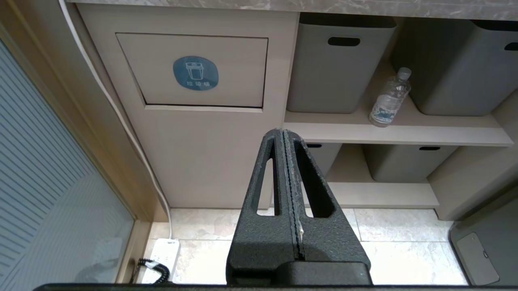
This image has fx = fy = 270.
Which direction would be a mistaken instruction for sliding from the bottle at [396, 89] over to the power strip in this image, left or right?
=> right
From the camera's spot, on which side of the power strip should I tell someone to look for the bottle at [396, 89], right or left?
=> right
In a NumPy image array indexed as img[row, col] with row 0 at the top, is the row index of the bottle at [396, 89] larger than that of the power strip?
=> no
